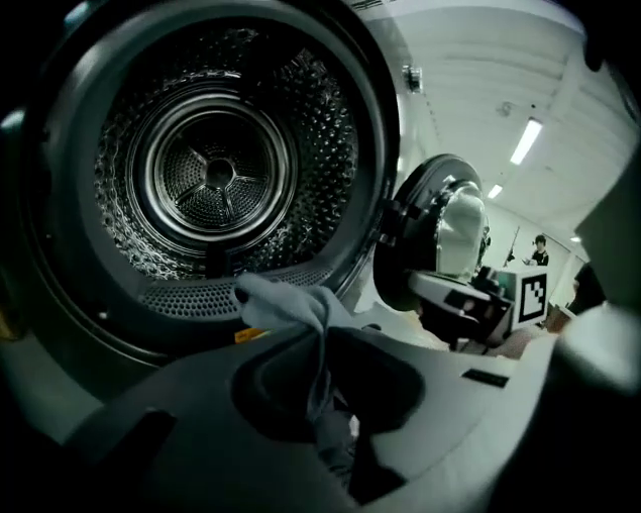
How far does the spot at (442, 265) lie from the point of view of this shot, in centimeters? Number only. 28.0
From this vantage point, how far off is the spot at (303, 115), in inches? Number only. 15.2
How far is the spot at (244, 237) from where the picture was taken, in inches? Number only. 22.2
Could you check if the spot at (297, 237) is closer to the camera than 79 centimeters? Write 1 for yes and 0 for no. 1
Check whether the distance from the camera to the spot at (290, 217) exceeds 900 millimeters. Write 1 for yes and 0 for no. 0
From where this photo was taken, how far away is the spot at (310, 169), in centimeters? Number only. 52.1
